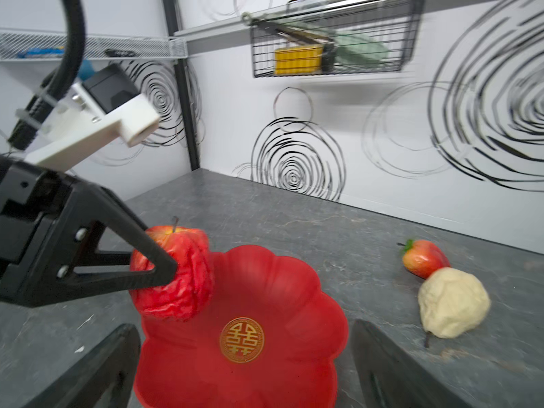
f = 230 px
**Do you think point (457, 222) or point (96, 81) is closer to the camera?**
point (96, 81)

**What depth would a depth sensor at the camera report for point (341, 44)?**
approximately 41.2 cm

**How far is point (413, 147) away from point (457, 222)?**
approximately 18.1 cm

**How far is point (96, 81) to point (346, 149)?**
approximately 58.4 cm

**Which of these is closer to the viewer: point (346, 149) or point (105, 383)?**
point (105, 383)

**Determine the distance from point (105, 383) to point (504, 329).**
approximately 46.9 cm

